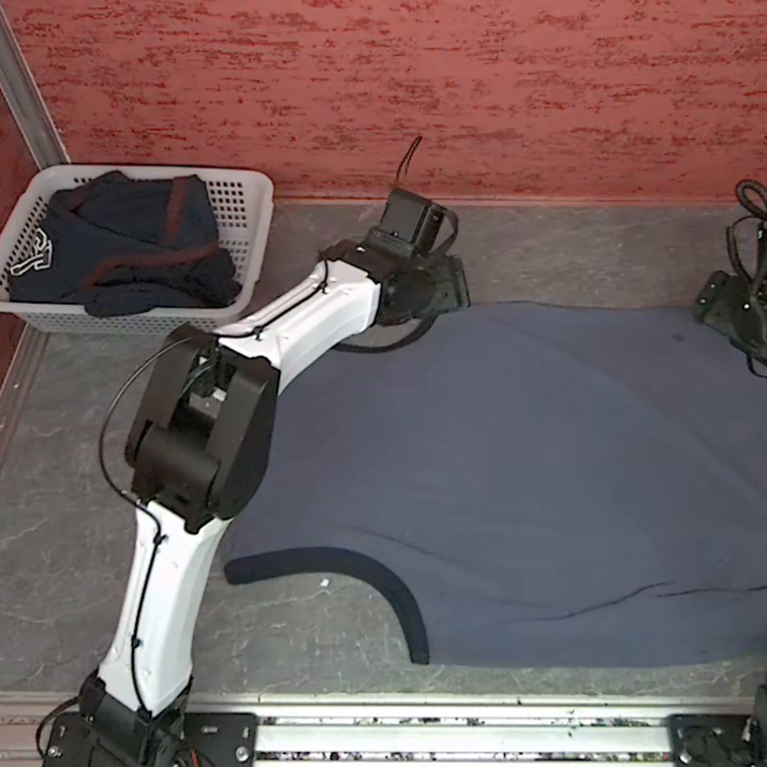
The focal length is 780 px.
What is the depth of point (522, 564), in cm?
88.0
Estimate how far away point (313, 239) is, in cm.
120.1
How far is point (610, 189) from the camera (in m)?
1.26
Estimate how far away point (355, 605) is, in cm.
84.8
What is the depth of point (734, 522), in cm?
92.6
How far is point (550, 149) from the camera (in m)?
1.19
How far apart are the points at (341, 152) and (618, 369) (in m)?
0.52
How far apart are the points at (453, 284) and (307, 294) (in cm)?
28.4
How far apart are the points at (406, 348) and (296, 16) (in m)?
0.46
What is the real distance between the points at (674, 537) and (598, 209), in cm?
53.1
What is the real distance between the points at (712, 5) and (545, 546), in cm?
70.7
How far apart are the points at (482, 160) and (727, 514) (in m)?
0.61
